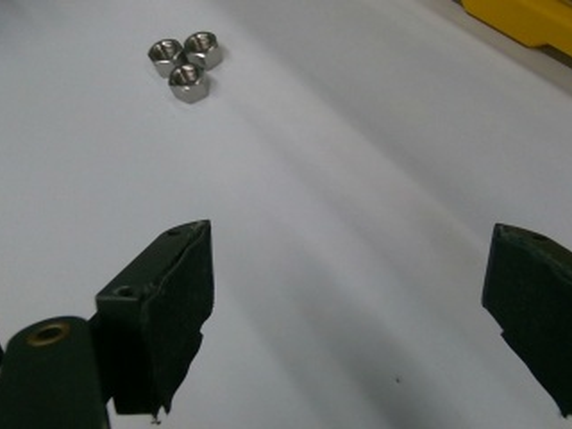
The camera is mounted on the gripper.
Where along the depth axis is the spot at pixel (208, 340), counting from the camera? 17.3cm.
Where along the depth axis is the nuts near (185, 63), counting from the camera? 24.5cm.
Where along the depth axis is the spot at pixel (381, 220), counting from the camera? 18.5cm.
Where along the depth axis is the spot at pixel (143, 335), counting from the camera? 6.7cm.
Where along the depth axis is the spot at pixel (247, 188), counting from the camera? 20.5cm.
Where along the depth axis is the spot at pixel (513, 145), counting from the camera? 19.1cm.
